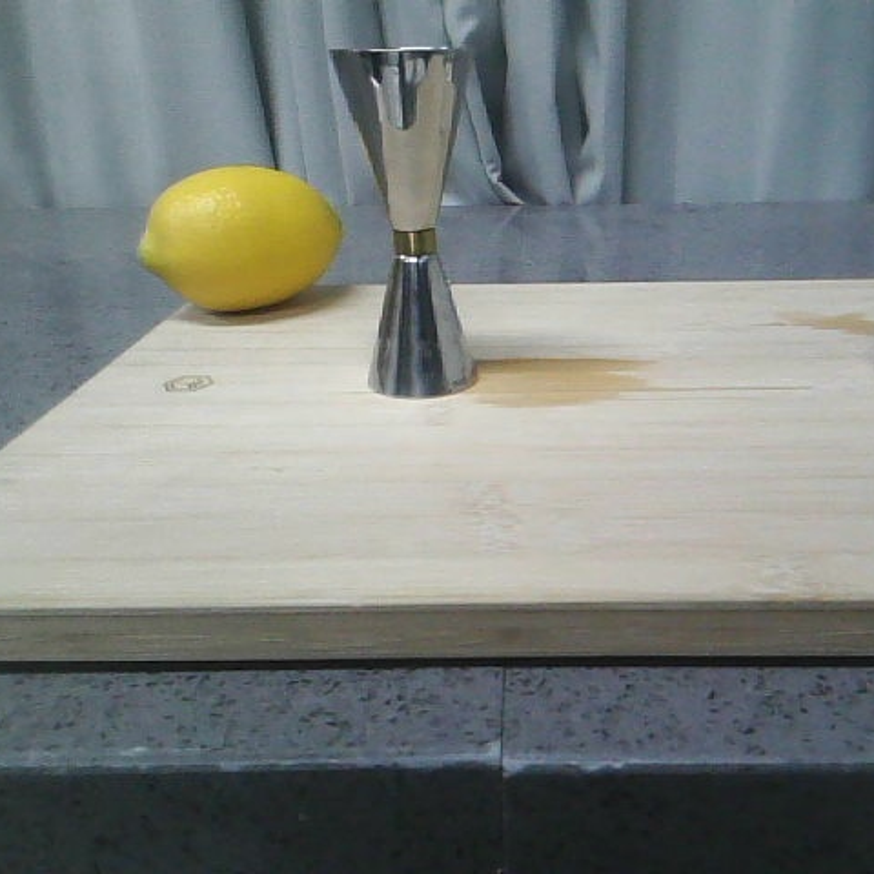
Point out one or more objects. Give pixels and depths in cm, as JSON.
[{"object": "grey curtain", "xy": [554, 102], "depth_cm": 73.9}, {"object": "yellow lemon", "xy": [228, 239], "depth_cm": 37.7}]
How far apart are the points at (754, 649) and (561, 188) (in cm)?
60.8
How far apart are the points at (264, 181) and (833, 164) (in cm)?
47.8
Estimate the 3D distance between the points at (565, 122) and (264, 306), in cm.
44.0
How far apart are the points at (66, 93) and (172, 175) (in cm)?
11.1
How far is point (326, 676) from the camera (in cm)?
20.9
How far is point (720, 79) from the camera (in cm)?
76.2
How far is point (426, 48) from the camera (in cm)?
69.4
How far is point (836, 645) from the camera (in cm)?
20.6
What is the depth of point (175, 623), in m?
0.205
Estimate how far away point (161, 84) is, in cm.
71.7
